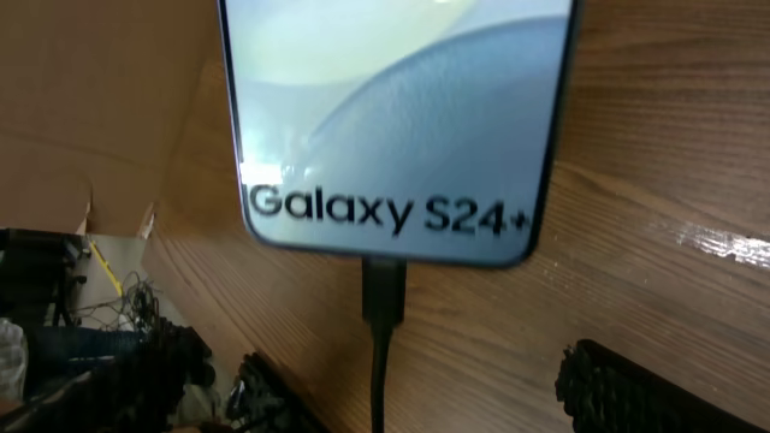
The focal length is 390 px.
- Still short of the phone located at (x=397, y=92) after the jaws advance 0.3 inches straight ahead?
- yes
